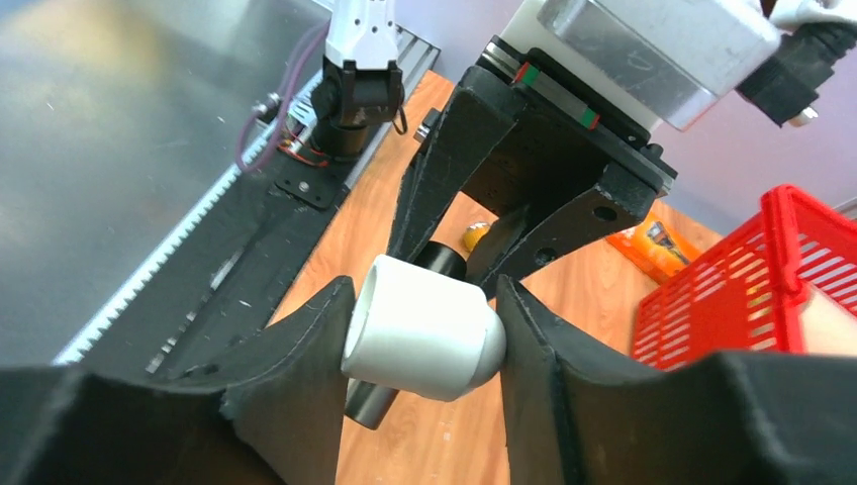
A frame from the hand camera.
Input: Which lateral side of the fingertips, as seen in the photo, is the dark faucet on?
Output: left
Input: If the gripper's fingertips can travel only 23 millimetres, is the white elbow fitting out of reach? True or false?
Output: True
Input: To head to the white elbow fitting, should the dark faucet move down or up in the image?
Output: up
